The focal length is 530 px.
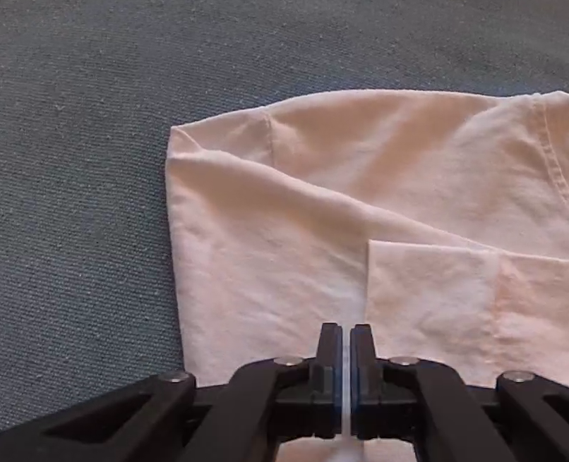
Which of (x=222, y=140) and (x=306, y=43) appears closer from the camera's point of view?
(x=222, y=140)

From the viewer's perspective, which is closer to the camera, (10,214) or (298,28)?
(10,214)

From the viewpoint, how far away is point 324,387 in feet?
0.352

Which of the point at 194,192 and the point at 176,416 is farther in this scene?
the point at 194,192

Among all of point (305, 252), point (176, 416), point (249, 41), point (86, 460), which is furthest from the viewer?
point (249, 41)

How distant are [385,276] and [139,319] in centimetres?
9.1

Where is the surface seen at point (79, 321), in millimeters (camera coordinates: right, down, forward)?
(-72, 32, 173)

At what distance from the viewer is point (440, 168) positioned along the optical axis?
0.217 m

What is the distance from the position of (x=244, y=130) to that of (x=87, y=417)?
13.7 cm

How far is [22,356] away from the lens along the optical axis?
0.166 meters

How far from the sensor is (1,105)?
0.633 feet

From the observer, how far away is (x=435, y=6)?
0.247 m

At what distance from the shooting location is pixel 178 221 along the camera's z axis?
0.182 m

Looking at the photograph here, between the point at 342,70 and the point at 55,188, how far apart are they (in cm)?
13.0

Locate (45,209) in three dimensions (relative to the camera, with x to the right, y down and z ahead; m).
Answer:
(-0.090, -0.007, 0.184)

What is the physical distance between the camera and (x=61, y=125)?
195 millimetres

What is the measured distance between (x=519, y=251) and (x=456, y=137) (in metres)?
0.058

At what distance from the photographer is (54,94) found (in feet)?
0.650

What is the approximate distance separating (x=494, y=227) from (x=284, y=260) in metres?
0.093

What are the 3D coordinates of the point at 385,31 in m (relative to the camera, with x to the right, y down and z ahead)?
(0.046, -0.095, 0.235)

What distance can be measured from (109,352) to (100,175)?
0.216ft

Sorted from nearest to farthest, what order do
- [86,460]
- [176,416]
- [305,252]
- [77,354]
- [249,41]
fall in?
[86,460]
[176,416]
[77,354]
[305,252]
[249,41]

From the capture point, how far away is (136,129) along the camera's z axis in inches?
7.80
